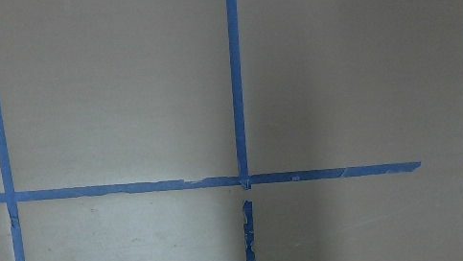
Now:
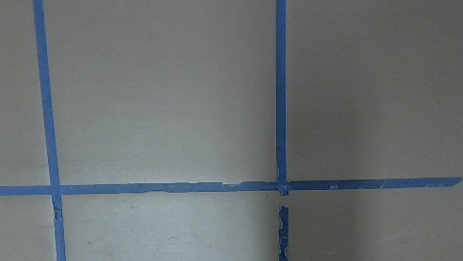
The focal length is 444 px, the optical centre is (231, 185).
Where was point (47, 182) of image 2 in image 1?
[1, 190]
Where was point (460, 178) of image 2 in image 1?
[419, 163]
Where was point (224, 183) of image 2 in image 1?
[186, 181]
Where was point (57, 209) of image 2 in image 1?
[13, 217]
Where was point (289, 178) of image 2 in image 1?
[250, 172]
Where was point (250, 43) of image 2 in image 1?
[203, 37]
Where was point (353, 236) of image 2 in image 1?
[318, 226]
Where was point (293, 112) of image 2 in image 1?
[251, 105]
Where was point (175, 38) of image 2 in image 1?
[126, 35]
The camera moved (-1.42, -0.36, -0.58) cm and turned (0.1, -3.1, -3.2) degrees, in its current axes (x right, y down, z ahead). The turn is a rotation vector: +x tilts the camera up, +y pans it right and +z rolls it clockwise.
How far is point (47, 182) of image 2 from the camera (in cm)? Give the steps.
Match in image 1: (1, 190)
Lens distortion: small
Without the rotation = (1, 190) rotated by (-0.1, 3.1, 3.2) degrees = (31, 179)
Shift in x = 31 - 47 = -16 px
Pixels from centre = 31 - 231 = -200 px
Depth = (focal length * move right - pixels from centre * move ahead) / shift = (444 * (-1.42) - (-200) * (-0.58)) / (-16) = (-630.48 - 116) / (-16) = -746.48 / (-16) = 46.7 cm
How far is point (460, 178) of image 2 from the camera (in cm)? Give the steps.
Match in image 1: (419, 163)
Lens distortion: small
Without the rotation = (419, 163) rotated by (-0.1, 3.1, 3.2) degrees = (449, 175)
Shift in x = 449 - 460 = -11 px
Pixels from centre = 449 - 231 = 218 px
Depth = (focal length * move right - pixels from centre * move ahead) / shift = (444 * (-1.42) - 218 * (-0.58)) / (-11) = (-630.48 - (-126.44)) / (-11) = -504.04 / (-11) = 45.8 cm
